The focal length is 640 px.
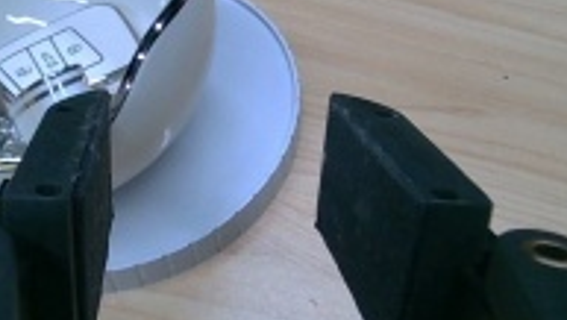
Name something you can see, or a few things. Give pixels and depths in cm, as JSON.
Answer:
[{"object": "car key fob", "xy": [36, 71], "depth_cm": 23.6}]

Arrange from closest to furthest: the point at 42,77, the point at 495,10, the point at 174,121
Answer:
the point at 174,121 < the point at 42,77 < the point at 495,10

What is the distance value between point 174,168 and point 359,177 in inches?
6.18

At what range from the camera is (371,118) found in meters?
0.098

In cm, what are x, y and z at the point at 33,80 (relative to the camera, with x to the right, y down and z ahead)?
(-9.6, -3.0, 23.4)

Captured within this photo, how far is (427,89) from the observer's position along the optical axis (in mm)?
285

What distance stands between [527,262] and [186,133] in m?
0.191

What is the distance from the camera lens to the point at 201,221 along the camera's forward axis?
0.750 feet

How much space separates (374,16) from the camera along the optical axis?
313 millimetres

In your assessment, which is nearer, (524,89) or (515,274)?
(515,274)

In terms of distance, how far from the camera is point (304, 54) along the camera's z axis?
298mm

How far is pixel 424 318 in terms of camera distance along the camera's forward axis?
0.084 metres

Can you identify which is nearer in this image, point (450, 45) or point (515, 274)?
point (515, 274)

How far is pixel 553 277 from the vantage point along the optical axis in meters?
0.072

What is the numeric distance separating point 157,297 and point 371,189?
15.4cm

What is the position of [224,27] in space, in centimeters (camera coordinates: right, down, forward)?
(-2.7, -6.0, 28.8)

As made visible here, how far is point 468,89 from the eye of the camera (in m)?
0.286

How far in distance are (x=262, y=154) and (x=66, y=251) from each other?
0.174 m
